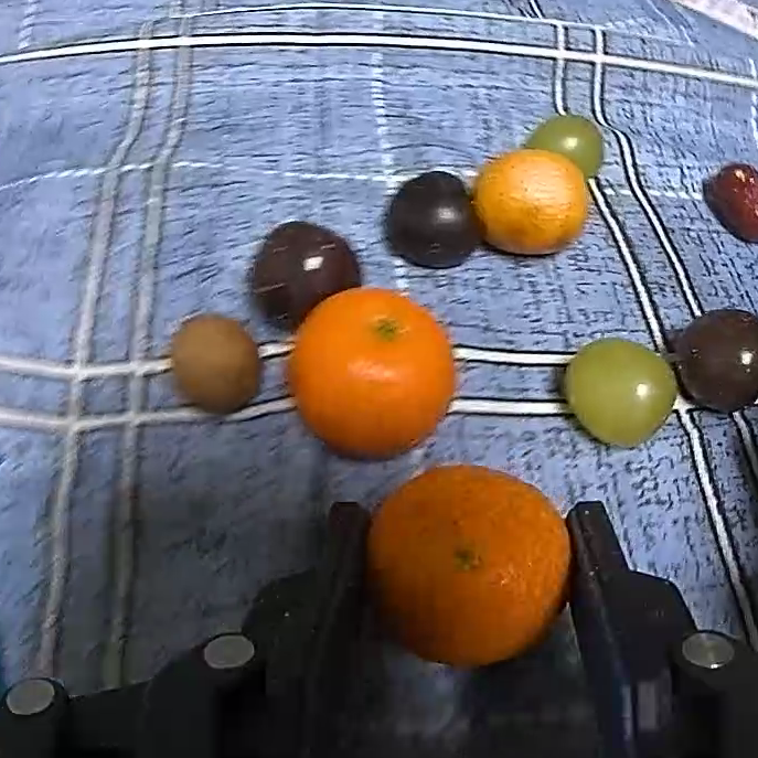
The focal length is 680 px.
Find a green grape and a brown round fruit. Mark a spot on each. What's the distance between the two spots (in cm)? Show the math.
Green grape: pixel (615, 384), depth ≈ 14.8 cm
Brown round fruit: pixel (216, 364), depth ≈ 13.5 cm
Gap across the image ≈ 8.5 cm
Depth gap = 14.8 - 13.5 = 1.3 cm
Straight-line distance = sqrt(gap across the image^2 + depth gap^2) = sqrt(8.5^2 + 1.3^2) = 8.6 cm
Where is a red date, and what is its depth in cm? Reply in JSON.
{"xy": [737, 190], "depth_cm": 21.2}
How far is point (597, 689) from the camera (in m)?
0.083
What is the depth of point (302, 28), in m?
0.239
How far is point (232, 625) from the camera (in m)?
0.117
